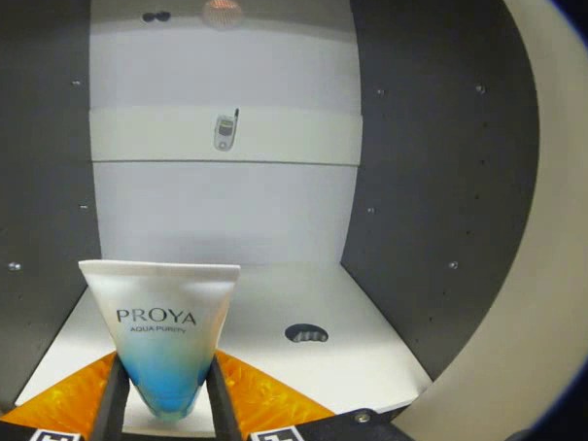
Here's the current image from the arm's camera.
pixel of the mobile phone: (x=225, y=131)
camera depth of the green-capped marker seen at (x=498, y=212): Green-capped marker not found.
